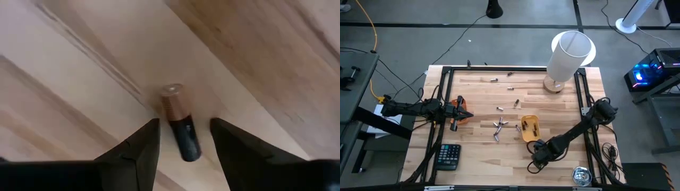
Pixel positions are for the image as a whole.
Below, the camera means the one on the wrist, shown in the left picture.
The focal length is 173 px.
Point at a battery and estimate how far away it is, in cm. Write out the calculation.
Location: (180, 129)
Endpoints: (170, 126), (192, 119)
Size in the image = sqrt((192 - 170)^2 + (126 - 119)^2) = 23 px
Real size ≈ 1.4 cm
Depth = focal length * real size / size in the image = 173 * 1.4 / 23 = 10.5 cm
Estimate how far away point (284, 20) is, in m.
0.080
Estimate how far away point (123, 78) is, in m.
0.102
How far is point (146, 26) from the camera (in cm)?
8.7
